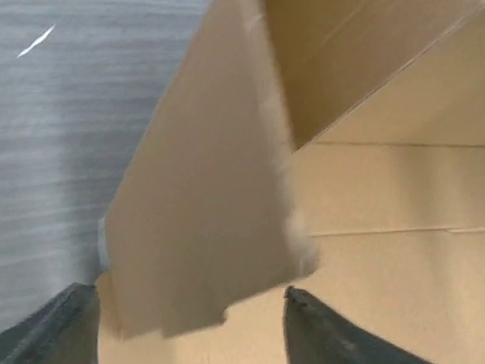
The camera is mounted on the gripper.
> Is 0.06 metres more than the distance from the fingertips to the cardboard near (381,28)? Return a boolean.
False
